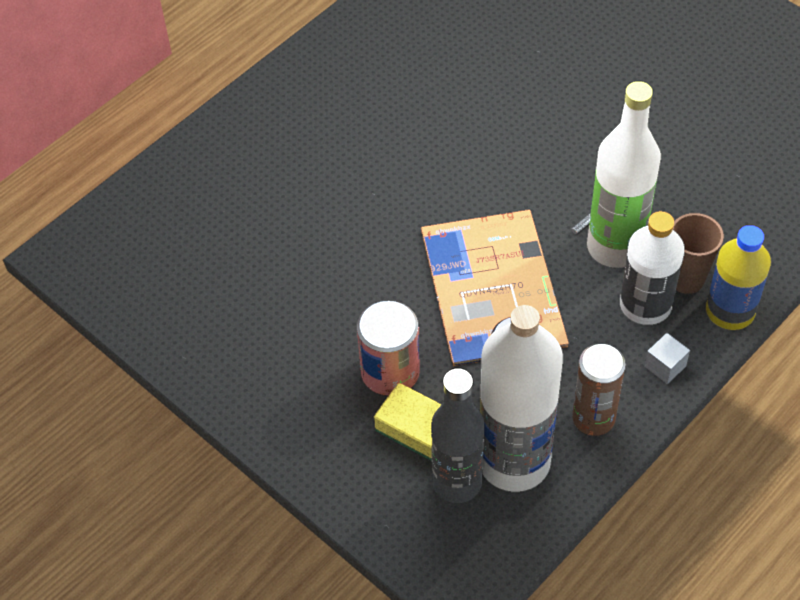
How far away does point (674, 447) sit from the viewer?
2571 millimetres

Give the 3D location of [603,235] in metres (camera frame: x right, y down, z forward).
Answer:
(0.262, -0.083, 1.936)

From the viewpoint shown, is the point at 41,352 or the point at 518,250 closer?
the point at 518,250

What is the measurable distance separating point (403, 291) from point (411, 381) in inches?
5.94

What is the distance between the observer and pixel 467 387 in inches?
63.55

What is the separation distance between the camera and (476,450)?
67.03 inches

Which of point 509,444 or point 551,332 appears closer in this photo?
point 509,444

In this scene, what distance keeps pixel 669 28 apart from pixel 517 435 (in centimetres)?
81.6

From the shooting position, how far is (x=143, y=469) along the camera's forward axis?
2575 millimetres

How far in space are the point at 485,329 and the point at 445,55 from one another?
0.490 meters

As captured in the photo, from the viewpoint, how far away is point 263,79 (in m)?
2.187

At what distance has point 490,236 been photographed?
200.4 cm

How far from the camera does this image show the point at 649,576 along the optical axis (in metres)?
2.439

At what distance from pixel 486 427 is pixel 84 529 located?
1.045 meters

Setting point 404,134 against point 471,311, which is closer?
point 471,311

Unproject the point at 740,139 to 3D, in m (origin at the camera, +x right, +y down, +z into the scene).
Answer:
(0.476, -0.224, 2.099)

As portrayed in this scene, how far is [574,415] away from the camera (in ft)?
6.008

